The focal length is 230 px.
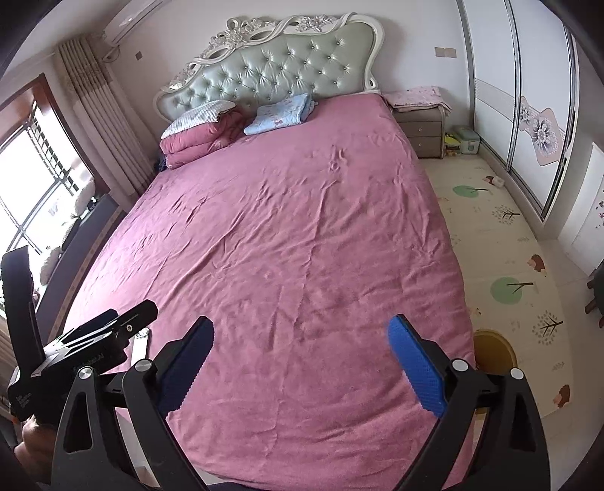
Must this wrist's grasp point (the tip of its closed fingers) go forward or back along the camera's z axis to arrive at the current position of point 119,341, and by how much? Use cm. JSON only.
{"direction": "back", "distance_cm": 2.5}

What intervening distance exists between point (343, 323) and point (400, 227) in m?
0.304

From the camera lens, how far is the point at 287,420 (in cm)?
36.1

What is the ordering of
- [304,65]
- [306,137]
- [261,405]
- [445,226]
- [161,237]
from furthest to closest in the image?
[304,65] → [306,137] → [161,237] → [445,226] → [261,405]

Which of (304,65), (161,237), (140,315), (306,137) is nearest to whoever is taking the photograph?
(140,315)

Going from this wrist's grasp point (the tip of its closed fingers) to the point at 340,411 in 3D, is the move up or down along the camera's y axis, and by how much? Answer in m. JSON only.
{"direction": "down", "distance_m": 0.251}

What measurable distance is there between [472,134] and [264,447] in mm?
2343

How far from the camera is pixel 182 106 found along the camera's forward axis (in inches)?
65.11

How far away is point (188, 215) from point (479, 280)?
1430 mm

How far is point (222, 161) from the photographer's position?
4.294ft

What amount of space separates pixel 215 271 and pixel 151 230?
0.664 metres

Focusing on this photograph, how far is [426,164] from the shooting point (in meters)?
1.512

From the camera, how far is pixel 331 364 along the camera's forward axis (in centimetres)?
41.6

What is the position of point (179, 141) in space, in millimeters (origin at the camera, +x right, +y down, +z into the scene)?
(-926, -859, 1443)

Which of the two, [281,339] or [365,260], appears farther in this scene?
[365,260]

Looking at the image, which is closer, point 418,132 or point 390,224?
point 390,224

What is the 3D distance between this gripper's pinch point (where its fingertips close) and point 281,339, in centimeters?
38.7

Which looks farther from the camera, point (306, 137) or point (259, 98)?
point (259, 98)

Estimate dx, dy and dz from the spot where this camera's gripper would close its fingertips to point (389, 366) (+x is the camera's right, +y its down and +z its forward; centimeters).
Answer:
(16.8, 17.6, 25.0)

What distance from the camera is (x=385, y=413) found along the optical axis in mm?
322

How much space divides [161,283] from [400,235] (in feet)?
2.643

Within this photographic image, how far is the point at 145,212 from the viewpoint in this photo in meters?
1.287

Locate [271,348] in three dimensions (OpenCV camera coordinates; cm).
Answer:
(-6.4, 20.7, 47.5)

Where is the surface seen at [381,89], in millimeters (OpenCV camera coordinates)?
(657, -1331, 1454)

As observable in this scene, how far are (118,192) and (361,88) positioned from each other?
7.726 feet

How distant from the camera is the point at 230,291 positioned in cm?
61.8

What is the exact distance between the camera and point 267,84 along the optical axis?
4.852 ft
